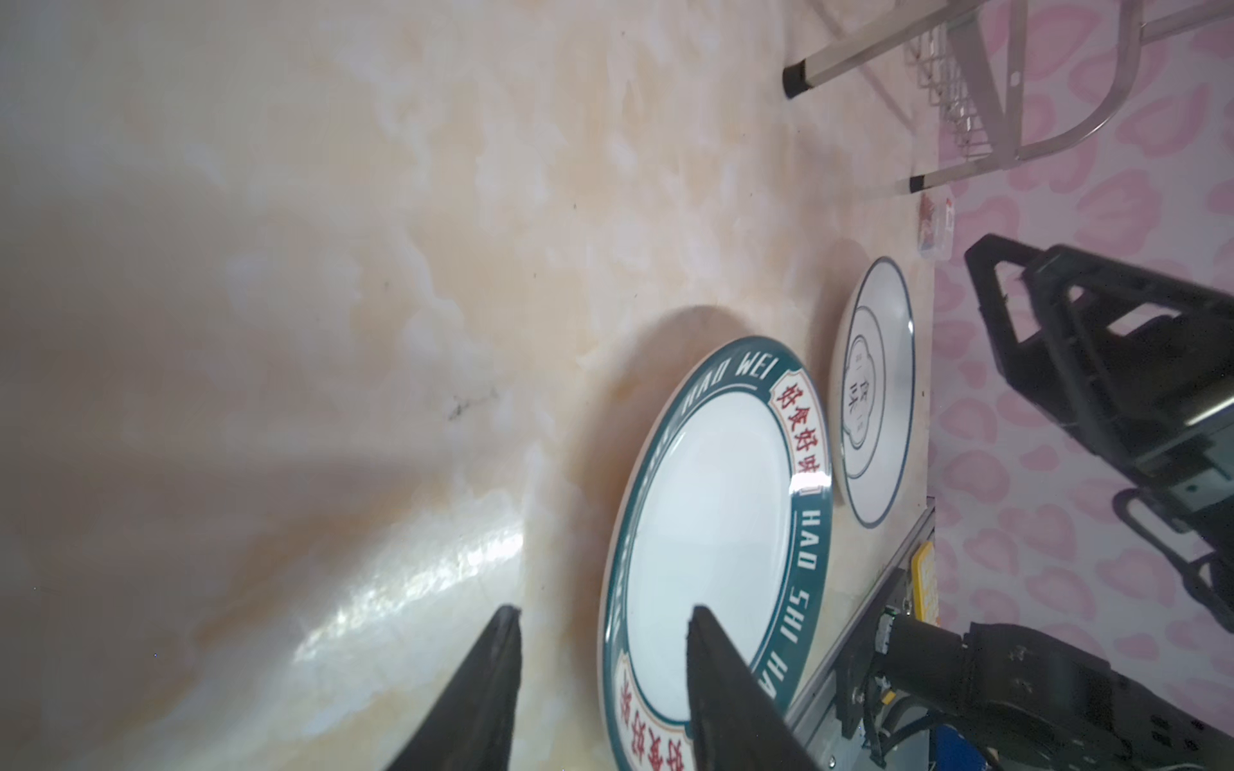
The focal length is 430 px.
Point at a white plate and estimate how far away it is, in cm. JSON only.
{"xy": [876, 357], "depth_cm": 38.6}
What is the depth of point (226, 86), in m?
0.088
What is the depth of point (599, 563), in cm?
16.6
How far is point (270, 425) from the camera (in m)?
0.096
